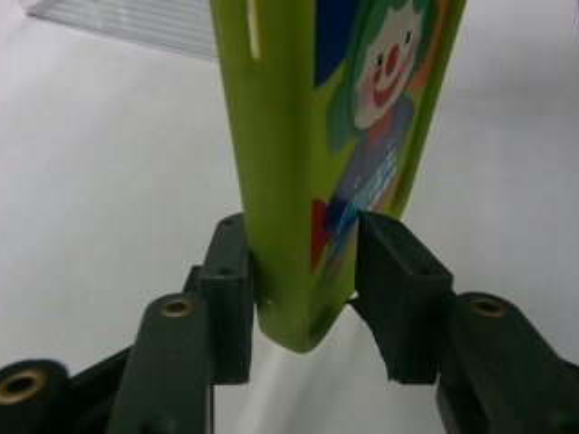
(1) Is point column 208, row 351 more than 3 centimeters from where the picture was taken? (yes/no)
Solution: Yes
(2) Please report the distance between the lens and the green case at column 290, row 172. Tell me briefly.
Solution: It's about 6.3 centimeters away.
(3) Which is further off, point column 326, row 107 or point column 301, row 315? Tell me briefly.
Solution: Point column 301, row 315, I'd say.
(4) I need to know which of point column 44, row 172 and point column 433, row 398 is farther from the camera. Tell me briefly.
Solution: The farther one is point column 44, row 172.
